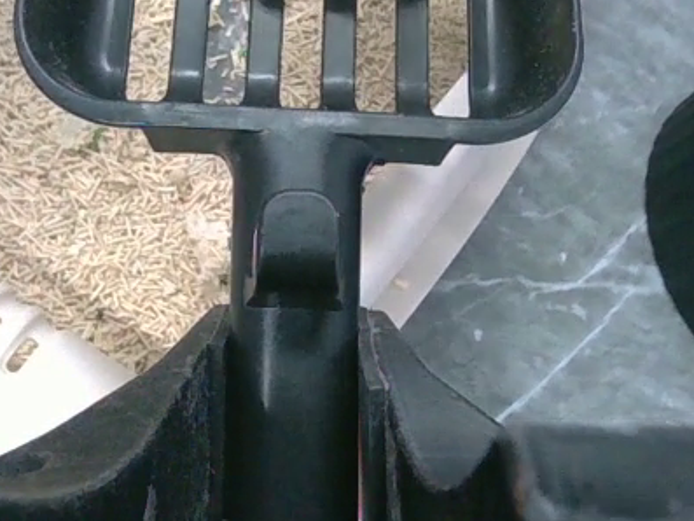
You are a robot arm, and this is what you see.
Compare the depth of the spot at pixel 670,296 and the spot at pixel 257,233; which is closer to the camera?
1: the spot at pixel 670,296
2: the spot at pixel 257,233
2
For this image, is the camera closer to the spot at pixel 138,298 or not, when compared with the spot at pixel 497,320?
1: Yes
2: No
1
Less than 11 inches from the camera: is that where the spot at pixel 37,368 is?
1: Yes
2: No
1
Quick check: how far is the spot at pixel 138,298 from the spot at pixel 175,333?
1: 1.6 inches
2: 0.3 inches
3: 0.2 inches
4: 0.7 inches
4
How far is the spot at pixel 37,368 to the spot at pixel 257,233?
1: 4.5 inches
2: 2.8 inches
1
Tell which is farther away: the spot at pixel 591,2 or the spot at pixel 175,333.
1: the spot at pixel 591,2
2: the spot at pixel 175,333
1
